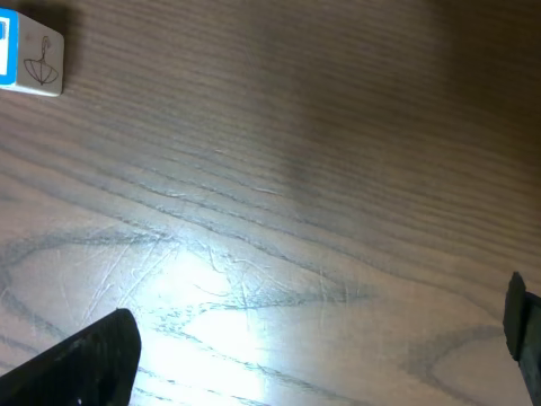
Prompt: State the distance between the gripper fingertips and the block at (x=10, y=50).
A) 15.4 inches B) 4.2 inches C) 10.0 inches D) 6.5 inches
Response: D

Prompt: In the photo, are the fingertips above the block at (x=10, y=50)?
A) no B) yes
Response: A

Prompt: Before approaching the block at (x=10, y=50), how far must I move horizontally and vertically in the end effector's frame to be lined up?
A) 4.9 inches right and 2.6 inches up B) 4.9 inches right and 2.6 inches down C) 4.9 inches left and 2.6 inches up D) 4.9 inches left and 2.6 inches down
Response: C

